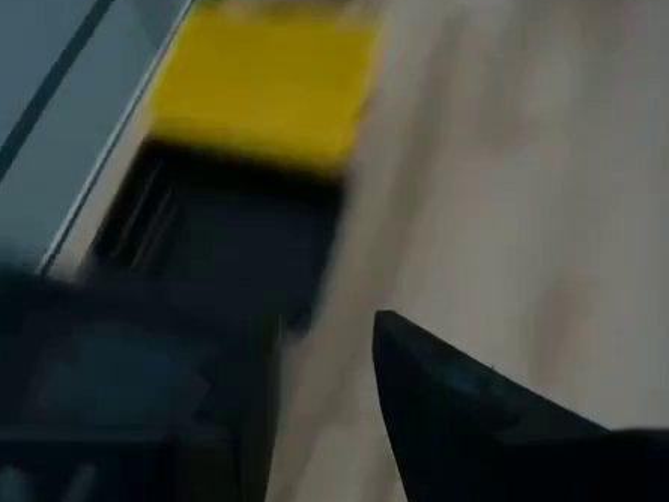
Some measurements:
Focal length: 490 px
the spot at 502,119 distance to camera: 43.8 centimeters.
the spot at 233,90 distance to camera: 31.7 centimeters.
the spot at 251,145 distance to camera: 30.7 centimeters.
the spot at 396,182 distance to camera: 42.7 centimeters.
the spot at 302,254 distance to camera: 37.3 centimeters.
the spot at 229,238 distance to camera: 37.9 centimeters.
